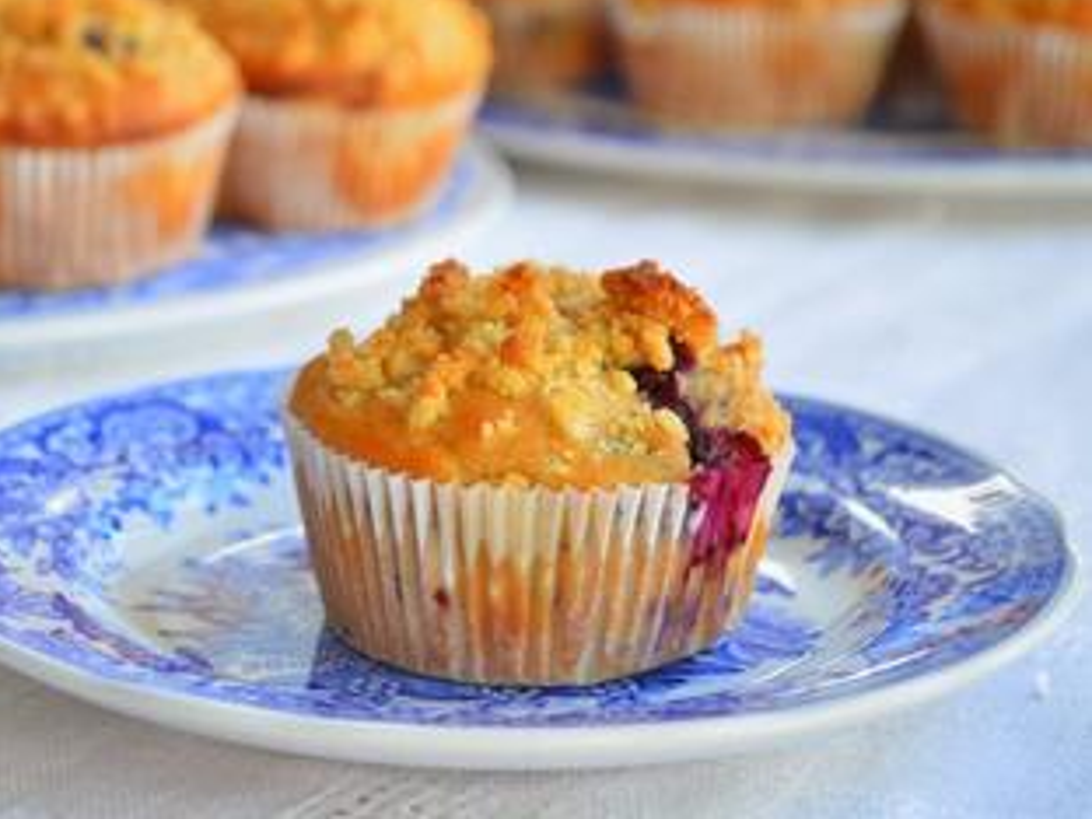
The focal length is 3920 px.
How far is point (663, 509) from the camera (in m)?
0.55
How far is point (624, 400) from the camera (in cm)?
55.4
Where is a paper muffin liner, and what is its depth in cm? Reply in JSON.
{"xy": [516, 572], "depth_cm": 54.9}
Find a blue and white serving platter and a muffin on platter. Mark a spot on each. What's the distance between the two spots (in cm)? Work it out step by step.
Blue and white serving platter: at (250, 645), depth ≈ 56.1 cm
Muffin on platter: at (537, 474), depth ≈ 54.6 cm
Difference in the image plane ≈ 4.7 cm
Depth difference = 56.1 − 54.6 = 1.5 cm
Straight-line distance = √(difference in the image plane² + depth difference²) = √(4.7² + 1.5²) = 4.9 cm
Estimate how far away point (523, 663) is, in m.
0.55
